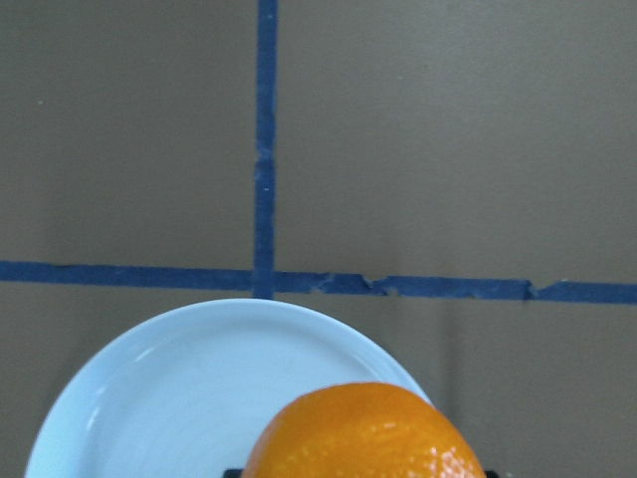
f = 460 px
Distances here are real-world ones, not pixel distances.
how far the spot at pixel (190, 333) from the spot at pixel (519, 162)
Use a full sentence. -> The actual distance between the spot at pixel (190, 333) and the spot at pixel (519, 162) is close to 174mm.
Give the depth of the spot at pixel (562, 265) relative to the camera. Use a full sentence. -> The z-distance from the camera to the spot at pixel (562, 265) is 219mm.
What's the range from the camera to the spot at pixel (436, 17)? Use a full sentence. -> In camera coordinates, the spot at pixel (436, 17) has a depth of 229mm.
